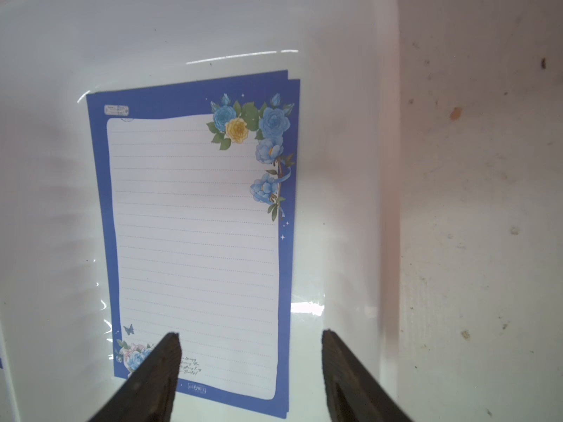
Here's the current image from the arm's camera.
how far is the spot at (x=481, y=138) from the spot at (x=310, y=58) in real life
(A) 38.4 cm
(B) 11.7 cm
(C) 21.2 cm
B
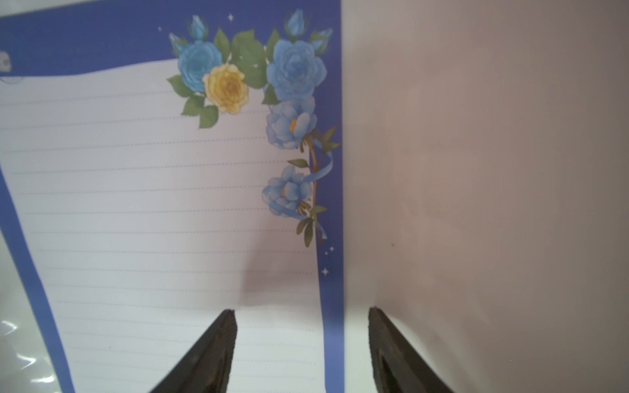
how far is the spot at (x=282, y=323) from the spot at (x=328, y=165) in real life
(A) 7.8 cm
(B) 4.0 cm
A
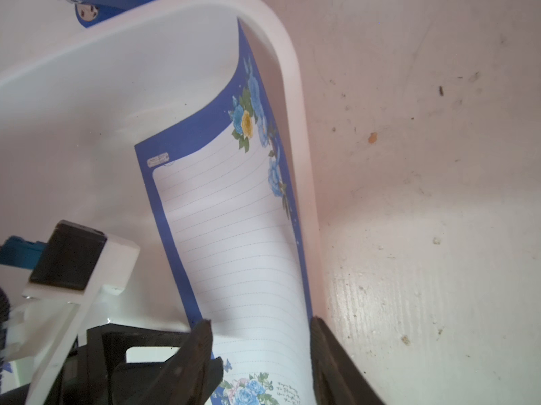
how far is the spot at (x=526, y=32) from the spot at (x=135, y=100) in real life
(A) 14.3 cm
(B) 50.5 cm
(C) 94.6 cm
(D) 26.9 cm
D
